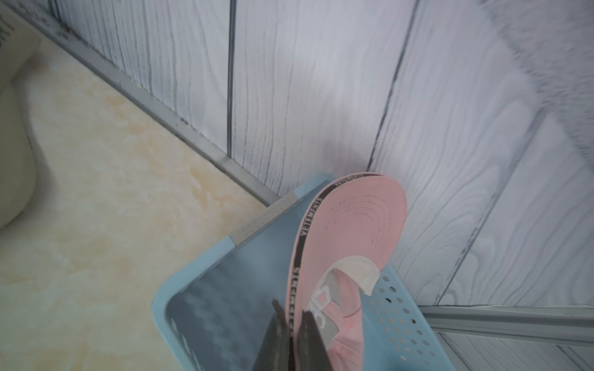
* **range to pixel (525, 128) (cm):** 14.8
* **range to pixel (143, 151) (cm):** 22.3
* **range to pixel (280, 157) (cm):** 24.5
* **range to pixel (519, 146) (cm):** 15.6
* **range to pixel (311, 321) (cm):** 8.0
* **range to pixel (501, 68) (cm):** 13.4
